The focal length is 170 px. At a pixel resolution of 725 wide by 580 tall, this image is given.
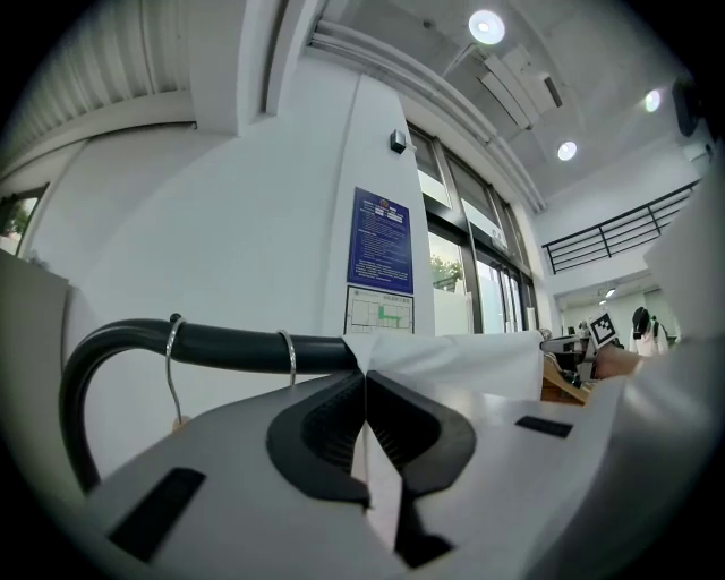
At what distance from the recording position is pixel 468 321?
4.653 ft

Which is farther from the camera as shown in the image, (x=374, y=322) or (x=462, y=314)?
(x=462, y=314)

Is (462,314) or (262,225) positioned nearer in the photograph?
(262,225)

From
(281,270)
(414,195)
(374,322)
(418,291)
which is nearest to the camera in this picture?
(281,270)

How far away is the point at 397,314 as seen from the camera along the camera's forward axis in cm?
65.0

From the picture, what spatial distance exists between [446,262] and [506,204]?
149.25 inches

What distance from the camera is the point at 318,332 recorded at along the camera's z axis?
514 mm

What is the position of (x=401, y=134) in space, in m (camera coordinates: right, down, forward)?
(0.265, -1.061, 0.921)

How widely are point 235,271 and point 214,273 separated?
6.5 centimetres

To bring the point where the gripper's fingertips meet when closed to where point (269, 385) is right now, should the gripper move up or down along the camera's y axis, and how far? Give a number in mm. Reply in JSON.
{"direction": "down", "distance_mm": 221}

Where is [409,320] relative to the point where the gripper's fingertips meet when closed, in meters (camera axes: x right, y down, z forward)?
(0.181, 0.074, 0.563)

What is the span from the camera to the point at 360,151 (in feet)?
2.606

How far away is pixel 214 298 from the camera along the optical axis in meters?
0.408

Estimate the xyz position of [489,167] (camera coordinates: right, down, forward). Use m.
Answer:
(2.570, -2.467, 2.548)

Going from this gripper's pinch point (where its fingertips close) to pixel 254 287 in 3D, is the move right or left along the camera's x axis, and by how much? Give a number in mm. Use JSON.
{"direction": "left", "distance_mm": 334}

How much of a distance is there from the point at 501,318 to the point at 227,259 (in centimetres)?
248.5

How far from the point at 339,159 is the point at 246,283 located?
0.717 meters

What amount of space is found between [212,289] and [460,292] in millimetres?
1773

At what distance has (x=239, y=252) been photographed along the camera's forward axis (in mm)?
465

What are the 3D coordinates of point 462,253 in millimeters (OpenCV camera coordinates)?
(1032, -368, 1603)

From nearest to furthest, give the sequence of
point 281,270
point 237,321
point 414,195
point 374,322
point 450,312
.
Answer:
1. point 237,321
2. point 281,270
3. point 374,322
4. point 414,195
5. point 450,312

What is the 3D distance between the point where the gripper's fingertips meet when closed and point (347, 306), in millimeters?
465

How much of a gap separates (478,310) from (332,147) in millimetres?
1676

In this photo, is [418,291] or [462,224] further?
[462,224]

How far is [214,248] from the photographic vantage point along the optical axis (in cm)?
43.1

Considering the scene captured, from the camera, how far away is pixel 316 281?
0.549 m

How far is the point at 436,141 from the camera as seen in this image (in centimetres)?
205.5
